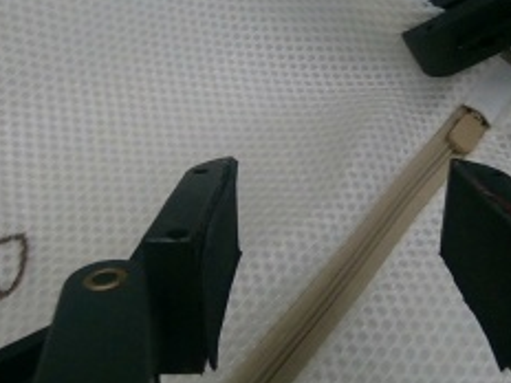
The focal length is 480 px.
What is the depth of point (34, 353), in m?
0.067
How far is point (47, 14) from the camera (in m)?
0.193
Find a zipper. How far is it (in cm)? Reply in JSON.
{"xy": [261, 379], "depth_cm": 14.6}
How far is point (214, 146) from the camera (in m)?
0.187
